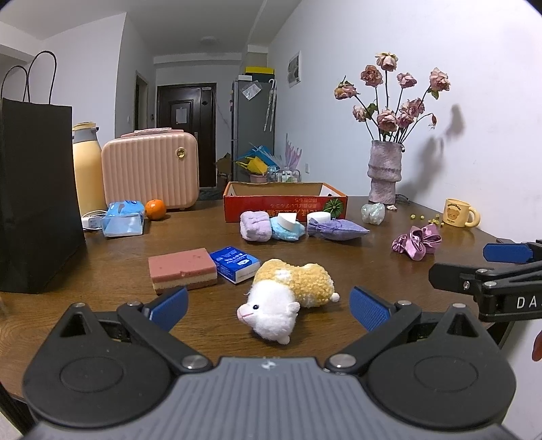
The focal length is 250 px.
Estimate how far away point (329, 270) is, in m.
0.422
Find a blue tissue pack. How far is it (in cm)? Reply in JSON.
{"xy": [235, 264], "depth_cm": 37.9}
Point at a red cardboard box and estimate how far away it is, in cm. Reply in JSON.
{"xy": [284, 203], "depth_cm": 64.3}
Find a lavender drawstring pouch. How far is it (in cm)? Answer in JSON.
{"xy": [335, 229], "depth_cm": 51.9}
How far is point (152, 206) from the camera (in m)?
0.641
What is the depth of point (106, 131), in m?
2.293
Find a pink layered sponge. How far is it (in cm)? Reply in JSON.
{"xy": [183, 268], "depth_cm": 35.0}
